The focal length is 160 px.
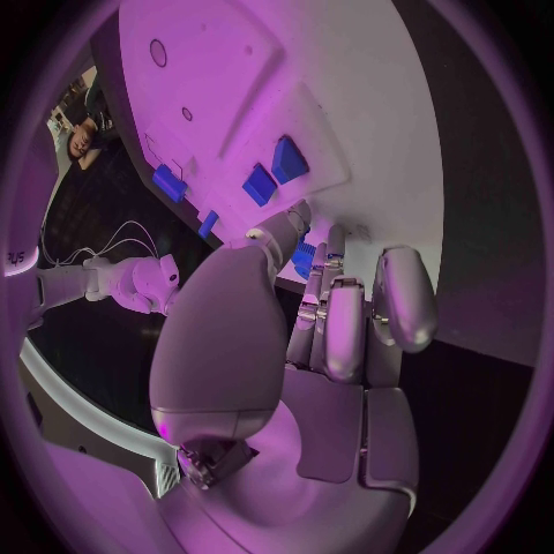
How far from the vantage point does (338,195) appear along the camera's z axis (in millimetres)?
104

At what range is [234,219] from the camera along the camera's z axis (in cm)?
24.2

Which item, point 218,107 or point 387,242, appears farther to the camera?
point 387,242

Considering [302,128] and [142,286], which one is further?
[142,286]

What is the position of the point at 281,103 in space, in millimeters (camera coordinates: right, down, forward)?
(1, -74, 64)

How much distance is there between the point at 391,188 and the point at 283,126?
70mm

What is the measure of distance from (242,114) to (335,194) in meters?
0.08

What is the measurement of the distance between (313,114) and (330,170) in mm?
30

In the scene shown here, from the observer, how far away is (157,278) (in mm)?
302

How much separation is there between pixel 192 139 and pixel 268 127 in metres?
0.10

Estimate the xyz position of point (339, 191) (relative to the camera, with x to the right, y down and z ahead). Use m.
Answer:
(0.043, -0.049, 0.100)

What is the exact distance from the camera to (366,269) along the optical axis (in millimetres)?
155

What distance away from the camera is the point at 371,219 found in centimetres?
10.2

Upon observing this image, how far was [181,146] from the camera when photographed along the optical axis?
0.14 metres

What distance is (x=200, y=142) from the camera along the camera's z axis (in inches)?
4.84

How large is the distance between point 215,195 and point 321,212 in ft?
0.53

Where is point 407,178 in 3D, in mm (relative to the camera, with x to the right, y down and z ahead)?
(71, -44, 63)

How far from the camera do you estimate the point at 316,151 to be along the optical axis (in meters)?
0.08

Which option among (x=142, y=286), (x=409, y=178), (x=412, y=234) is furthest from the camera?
(x=142, y=286)

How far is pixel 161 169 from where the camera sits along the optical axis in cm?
20.0

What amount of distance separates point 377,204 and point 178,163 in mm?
209

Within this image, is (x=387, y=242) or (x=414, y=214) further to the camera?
(x=387, y=242)

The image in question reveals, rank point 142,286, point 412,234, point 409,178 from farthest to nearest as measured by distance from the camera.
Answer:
1. point 142,286
2. point 412,234
3. point 409,178
